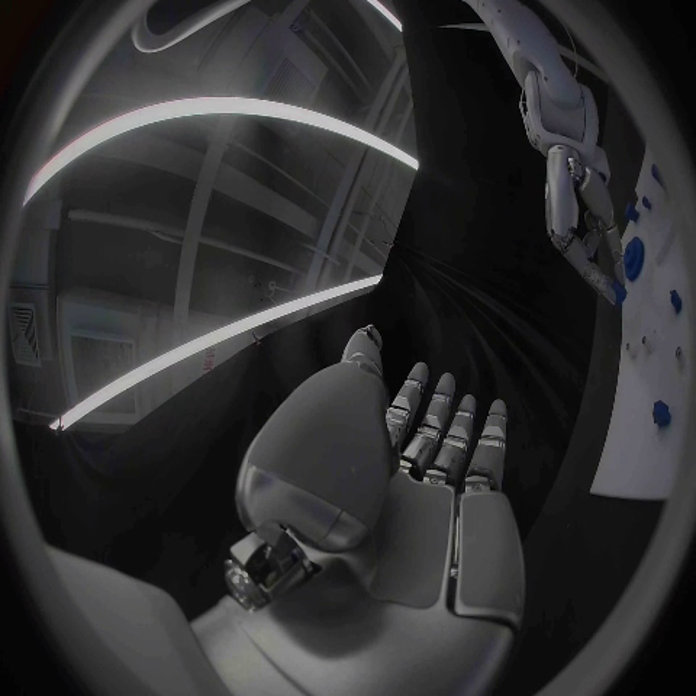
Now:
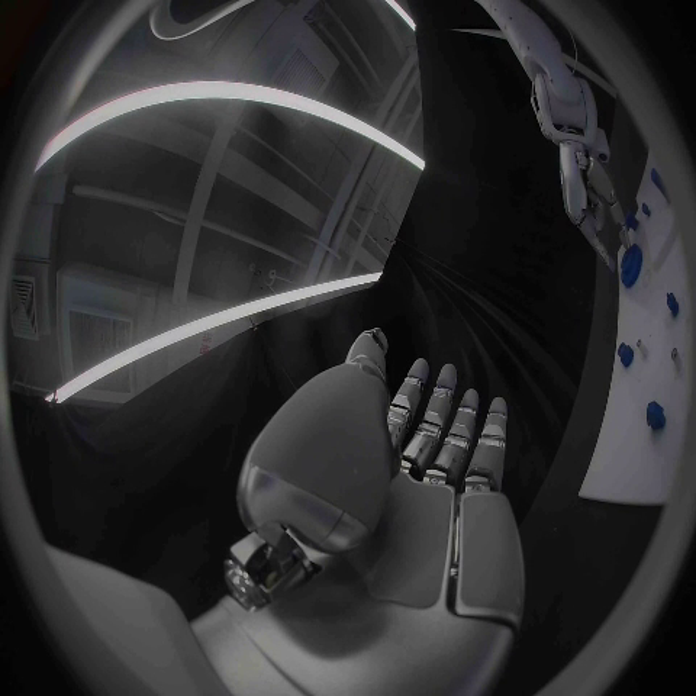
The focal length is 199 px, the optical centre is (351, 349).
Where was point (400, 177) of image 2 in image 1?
[395, 178]
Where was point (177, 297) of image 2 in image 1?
[178, 315]
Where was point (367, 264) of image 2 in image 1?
[366, 268]
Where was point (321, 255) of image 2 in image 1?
[319, 263]
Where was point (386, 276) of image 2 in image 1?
[386, 278]
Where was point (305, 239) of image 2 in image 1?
[302, 248]
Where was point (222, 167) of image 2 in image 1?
[217, 182]
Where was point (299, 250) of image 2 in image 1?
[297, 259]
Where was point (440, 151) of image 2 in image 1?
[433, 152]
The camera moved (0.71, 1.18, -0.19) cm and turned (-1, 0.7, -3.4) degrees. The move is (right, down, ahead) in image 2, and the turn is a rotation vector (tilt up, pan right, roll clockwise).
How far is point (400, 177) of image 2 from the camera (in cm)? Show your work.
In image 1: (395, 178)
Lens distortion: too large to triangulate
Estimated depth ≈ 342.9 cm
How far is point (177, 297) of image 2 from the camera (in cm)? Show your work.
In image 1: (178, 315)
Lens distortion: too large to triangulate
Estimated depth ≈ 153.1 cm
